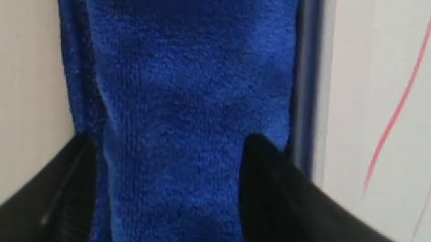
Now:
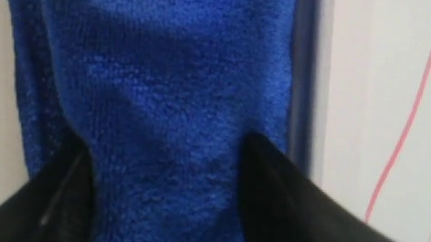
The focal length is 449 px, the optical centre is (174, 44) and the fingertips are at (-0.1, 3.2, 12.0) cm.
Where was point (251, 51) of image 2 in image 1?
[255, 9]
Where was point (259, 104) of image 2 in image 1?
[262, 58]
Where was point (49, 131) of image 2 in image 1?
[89, 82]
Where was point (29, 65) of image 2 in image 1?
[73, 26]
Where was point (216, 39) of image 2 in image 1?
out of view
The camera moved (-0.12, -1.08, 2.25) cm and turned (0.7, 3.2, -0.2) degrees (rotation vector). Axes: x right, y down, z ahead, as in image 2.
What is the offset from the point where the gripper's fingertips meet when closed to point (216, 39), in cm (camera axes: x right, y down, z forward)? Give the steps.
In image 1: out of view, so can't triangulate
Depth by eye: about 10.3 cm
Right of the camera = (x - centre x) * depth / focal length = (216 - 174) * 10.3 / 449 = 1.0 cm
Down from the camera = (y - centre y) * depth / focal length = (39 - 44) * 10.3 / 449 = -0.1 cm
Offset = (right, down, depth) - fingertips = (1.0, -0.1, 10.3) - (-0.1, 3.2, 12.0) = (1.1, -3.3, -1.7) cm
Between the fingers? no
